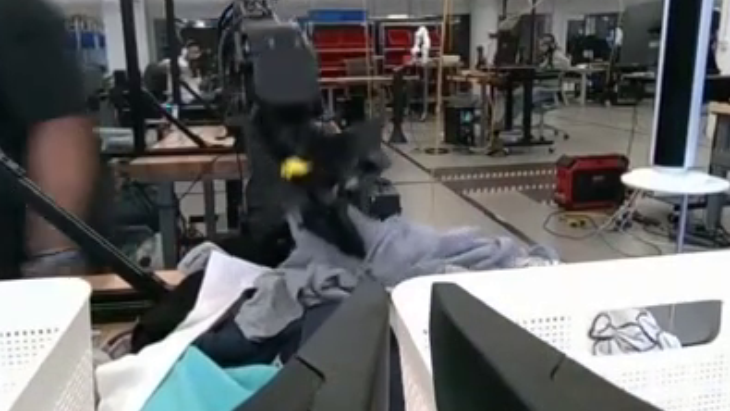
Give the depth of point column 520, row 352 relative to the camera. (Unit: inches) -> 3.1
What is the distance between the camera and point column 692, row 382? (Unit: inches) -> 13.0
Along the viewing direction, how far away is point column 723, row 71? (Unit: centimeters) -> 371.4
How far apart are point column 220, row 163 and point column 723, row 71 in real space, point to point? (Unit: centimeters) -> 320.1
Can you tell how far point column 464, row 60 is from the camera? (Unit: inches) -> 224.4
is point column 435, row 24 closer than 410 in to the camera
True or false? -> true
